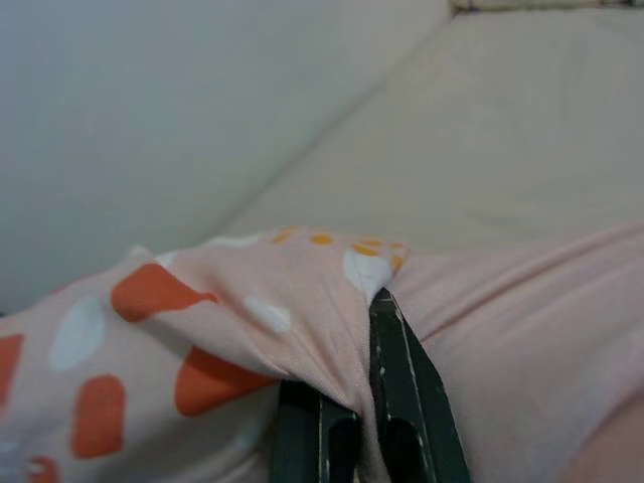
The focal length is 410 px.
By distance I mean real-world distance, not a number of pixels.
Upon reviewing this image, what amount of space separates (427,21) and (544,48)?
30.0cm

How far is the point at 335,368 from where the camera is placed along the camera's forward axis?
0.074 meters

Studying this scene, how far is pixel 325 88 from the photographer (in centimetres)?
93.9

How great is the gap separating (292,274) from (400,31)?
41.87 inches

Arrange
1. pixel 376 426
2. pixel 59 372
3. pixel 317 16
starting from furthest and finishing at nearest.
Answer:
pixel 317 16
pixel 59 372
pixel 376 426

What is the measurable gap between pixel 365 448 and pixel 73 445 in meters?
0.062

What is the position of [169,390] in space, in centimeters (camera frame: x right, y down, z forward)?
(-3.2, 3.1, 8.6)

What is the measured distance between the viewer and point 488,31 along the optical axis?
98.1cm

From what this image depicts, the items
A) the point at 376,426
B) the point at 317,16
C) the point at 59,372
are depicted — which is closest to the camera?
the point at 376,426

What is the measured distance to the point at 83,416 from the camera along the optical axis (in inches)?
3.44

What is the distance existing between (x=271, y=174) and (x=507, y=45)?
62.9 centimetres

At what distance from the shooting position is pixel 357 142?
83.3cm

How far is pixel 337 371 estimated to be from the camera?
7.4cm

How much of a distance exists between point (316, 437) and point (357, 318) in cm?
2.4

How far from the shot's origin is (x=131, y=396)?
0.087 m

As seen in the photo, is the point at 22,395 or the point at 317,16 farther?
the point at 317,16

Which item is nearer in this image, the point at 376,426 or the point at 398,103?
the point at 376,426

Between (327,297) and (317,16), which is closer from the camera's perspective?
(327,297)

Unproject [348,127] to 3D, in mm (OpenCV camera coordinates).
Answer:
(52, -245, 885)

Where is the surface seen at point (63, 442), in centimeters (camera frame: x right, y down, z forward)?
(-5.5, 4.3, 8.6)

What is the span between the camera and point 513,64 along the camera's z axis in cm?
90.0

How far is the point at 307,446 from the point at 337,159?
0.780m

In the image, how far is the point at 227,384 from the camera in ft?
0.272
